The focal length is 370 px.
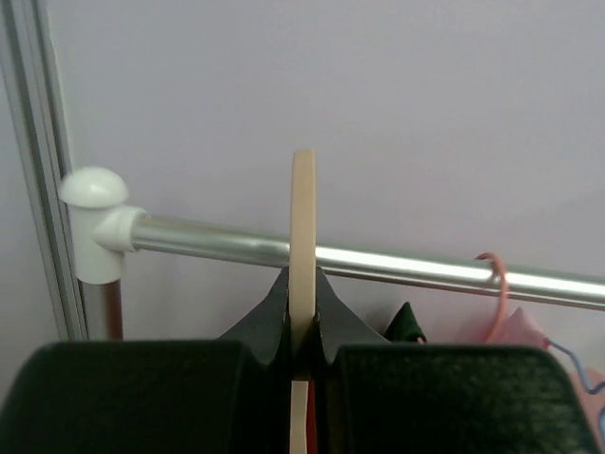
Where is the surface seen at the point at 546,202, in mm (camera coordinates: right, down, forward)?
(280, -28, 420)

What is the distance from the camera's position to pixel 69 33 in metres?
0.346

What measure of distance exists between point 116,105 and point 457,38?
13.30 inches

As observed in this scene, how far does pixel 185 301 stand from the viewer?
48.6 centimetres

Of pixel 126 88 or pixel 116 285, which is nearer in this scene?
pixel 116 285

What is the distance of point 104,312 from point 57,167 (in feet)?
0.784

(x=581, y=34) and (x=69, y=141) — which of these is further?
(x=69, y=141)

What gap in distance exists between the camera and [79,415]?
0.101 ft

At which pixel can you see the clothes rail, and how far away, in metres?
(409, 266), 0.206 metres

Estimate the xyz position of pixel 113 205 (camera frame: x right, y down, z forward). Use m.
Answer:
(-0.098, -0.011, 0.193)

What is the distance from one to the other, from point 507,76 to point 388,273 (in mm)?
277

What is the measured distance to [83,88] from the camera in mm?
369

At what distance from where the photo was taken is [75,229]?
197mm

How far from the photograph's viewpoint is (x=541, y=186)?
0.411 meters

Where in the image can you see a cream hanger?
(303, 218)

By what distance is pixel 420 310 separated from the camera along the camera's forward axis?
49.1 centimetres

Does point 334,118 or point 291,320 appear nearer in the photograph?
point 291,320

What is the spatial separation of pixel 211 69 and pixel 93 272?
0.235m

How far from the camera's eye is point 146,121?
0.382 m
